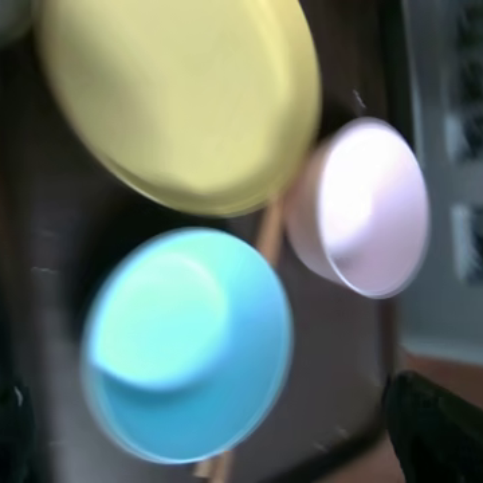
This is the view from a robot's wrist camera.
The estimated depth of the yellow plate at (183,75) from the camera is 27.2 centimeters.
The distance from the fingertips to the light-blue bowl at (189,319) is 18.0 centimeters.
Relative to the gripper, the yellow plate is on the left.
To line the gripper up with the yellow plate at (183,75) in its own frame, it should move 1.4 centimeters to the left and 4.6 centimeters up.
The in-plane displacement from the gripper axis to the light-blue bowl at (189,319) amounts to 1.0 centimeters to the left and 9.2 centimeters down.
